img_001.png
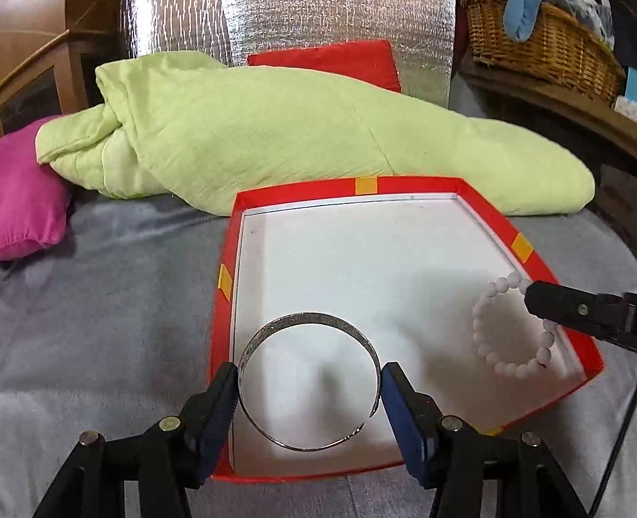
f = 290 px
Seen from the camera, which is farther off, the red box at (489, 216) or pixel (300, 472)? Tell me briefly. The more distant is the red box at (489, 216).
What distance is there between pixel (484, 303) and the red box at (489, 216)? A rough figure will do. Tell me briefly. About 5 inches.
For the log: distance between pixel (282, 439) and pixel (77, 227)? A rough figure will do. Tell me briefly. That's roughly 16 inches.
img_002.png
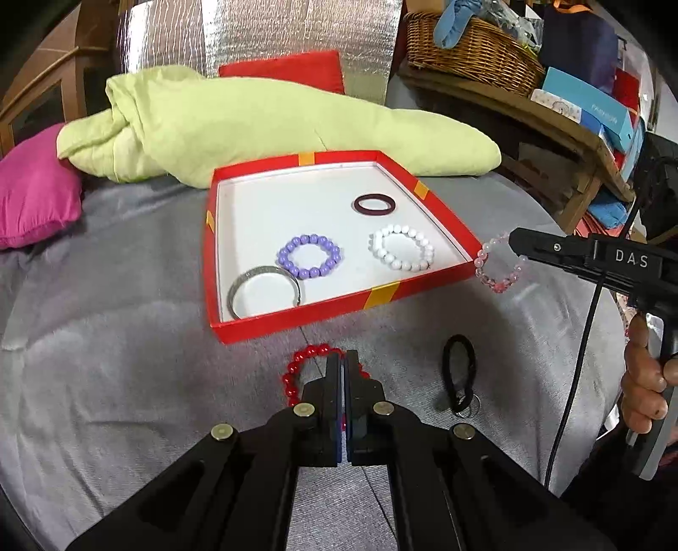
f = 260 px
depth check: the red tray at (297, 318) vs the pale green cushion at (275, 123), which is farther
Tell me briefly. The pale green cushion, by depth.
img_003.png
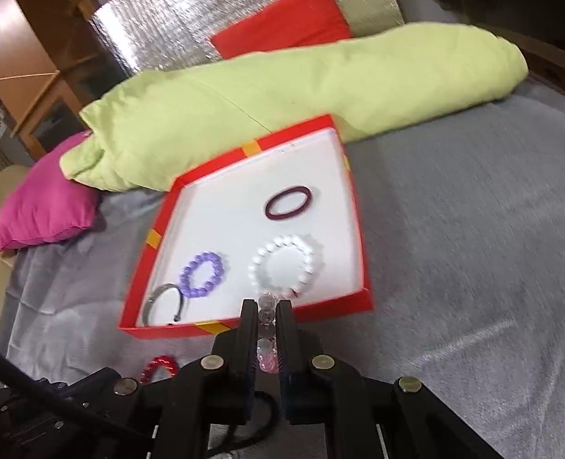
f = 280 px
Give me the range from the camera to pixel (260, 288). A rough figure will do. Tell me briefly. Close to 10 inches.
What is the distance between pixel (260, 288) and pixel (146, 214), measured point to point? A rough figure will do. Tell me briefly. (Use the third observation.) My estimate is 14 inches.
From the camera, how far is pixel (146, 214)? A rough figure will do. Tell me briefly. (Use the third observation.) 19 inches or so.
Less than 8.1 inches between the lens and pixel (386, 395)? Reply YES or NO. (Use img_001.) YES
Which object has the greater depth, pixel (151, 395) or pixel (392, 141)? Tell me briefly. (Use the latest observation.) Pixel (392, 141) is the more distant one.
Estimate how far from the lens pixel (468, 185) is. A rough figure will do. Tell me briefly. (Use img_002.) Pixel (468, 185) sits about 18 inches away.
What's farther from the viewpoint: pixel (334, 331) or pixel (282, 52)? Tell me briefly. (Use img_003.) I'd go with pixel (282, 52).
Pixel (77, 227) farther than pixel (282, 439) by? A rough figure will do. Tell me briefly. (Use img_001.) About 7 inches further away.
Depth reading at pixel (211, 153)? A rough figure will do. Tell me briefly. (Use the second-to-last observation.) Approximately 12 inches.
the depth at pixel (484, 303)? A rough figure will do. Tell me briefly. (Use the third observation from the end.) About 8 inches.
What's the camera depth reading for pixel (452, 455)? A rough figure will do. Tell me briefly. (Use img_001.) It's roughly 2 inches from the lens.
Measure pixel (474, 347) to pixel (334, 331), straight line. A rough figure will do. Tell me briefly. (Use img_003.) It's about 4 inches.
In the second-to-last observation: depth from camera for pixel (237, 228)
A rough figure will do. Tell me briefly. Maybe 11 inches.
